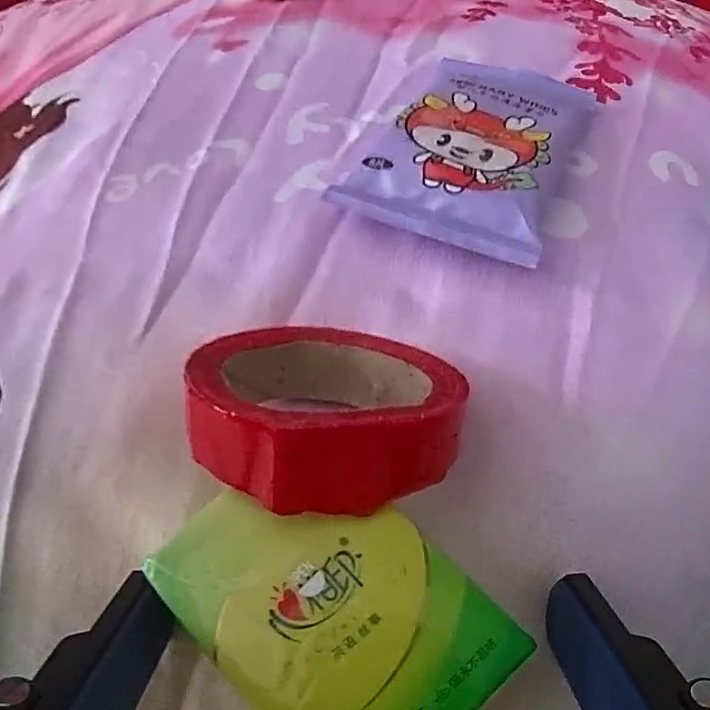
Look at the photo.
Query: Sweeping your eyes right to left across the picture, which one do you see second, the red tape roll or the purple wipes pack near [470, 162]?
Result: The red tape roll
Query: Along the image's horizontal, which way should someone push the purple wipes pack near [470, 162] to move it toward the red tape roll, left or right?
Result: Left
Query: Would a student be correct in claiming the camera is closer to the purple wipes pack near [470, 162] than to the green tissue pack near [343, 639]?
Result: No
Query: Suppose the green tissue pack near [343, 639] and the purple wipes pack near [470, 162] were shifted, keeping their distances from the camera, so it looked straight through both. Which would be in front, the green tissue pack near [343, 639] or the purple wipes pack near [470, 162]?
Result: The green tissue pack
